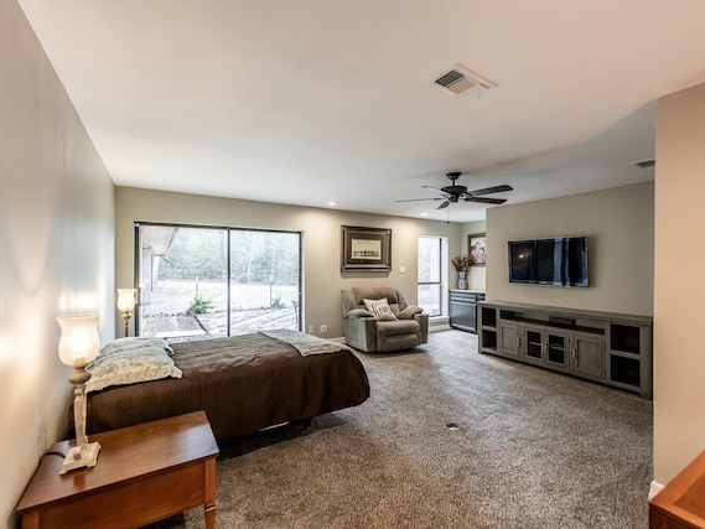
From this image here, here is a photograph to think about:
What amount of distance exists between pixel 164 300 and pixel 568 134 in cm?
523

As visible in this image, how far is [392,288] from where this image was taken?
6.78m

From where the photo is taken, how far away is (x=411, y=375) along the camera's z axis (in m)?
4.48

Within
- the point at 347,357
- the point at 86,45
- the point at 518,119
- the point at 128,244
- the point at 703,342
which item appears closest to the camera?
the point at 86,45

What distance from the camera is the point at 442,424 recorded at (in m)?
3.13

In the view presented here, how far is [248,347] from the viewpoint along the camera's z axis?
317 cm

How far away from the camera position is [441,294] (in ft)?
25.9

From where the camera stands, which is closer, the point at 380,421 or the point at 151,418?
the point at 151,418

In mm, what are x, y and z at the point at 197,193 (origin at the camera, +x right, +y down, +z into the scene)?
(-2255, -1027, 5070)

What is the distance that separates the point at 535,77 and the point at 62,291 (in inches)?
117

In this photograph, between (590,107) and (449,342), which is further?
(449,342)

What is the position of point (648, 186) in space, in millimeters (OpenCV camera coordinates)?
(3636, -957, 4305)

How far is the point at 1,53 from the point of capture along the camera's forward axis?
1227 mm

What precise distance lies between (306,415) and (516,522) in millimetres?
1586

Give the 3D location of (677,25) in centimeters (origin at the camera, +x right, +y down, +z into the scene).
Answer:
(143, -105, 154)

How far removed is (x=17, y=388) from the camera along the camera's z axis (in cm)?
135

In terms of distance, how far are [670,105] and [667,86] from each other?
0.53 ft

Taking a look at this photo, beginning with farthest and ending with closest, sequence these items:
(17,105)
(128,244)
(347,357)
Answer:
(128,244) → (347,357) → (17,105)

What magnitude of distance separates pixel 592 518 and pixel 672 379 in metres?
0.96

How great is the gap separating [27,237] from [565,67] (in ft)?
8.84

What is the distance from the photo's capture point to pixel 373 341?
554 centimetres

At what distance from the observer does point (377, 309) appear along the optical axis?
240 inches

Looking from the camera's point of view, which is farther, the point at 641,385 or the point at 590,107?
the point at 641,385
